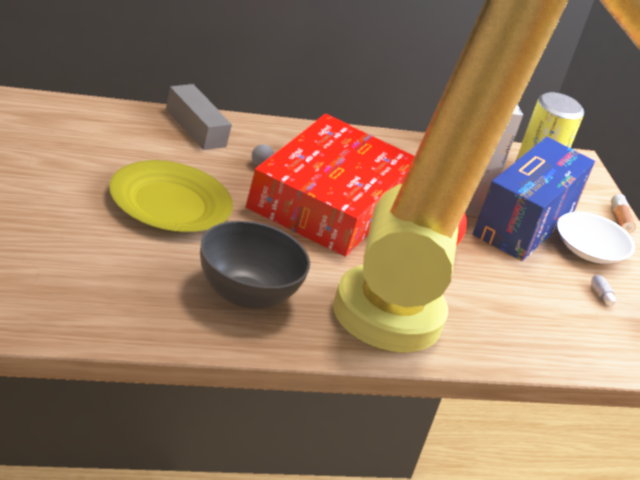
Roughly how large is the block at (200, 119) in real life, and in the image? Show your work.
True size ≈ 11.6 cm
Opposite edges: (170, 87), (226, 146)
Size in pixels = √((226 − 170)² + (146 − 87)²) = 81 px
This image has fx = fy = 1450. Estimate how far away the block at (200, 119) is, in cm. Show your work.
Distance = focal length × true size / size in pixels = 1450 × 11.6 / 81 = 207.7 cm
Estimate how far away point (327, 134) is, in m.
1.915
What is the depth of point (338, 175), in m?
1.836
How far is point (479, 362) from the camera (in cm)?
168.5
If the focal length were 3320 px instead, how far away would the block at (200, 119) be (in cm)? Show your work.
Distance = focal length × true size / size in pixels = 3320 × 11.6 / 81 = 475.5 cm
